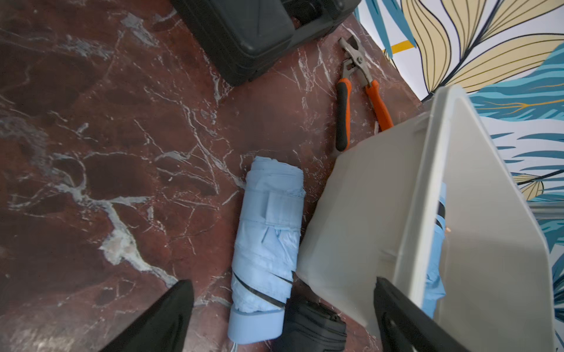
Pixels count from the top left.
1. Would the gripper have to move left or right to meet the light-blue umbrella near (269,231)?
left
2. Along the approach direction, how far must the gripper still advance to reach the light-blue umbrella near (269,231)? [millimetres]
78 mm
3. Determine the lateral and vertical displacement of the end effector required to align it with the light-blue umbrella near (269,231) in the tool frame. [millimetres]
left 11 mm, down 38 mm
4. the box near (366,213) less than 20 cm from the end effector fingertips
yep
